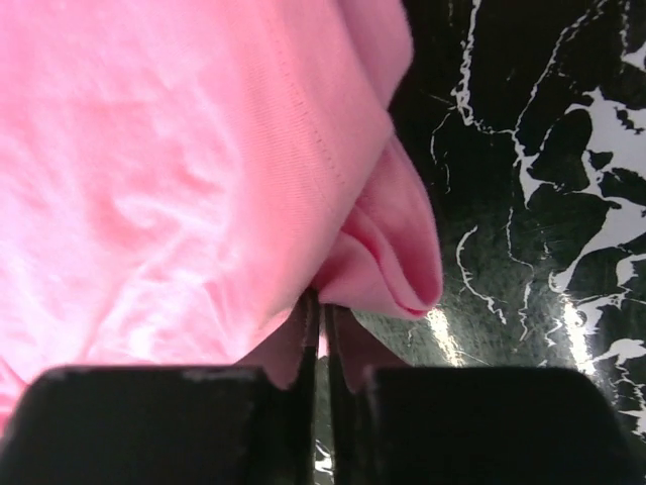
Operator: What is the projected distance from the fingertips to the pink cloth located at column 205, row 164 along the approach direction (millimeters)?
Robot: 15 mm
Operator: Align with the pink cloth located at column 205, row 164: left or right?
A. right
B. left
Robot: B
